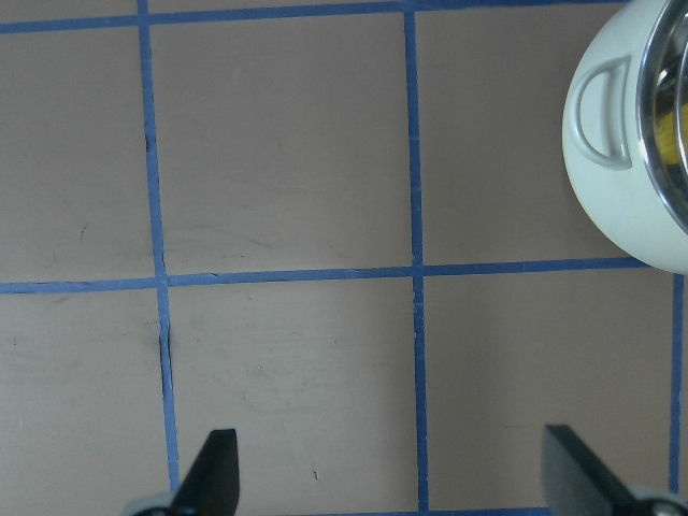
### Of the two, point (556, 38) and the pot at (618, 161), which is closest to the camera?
The pot at (618, 161)

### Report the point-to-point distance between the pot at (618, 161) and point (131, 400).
46.0 cm

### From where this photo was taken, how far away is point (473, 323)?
46.2 cm

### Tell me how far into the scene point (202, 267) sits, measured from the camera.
46.3 cm

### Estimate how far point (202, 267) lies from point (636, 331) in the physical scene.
40.8 cm

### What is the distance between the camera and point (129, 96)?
45.2 cm

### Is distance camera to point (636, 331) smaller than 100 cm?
Yes

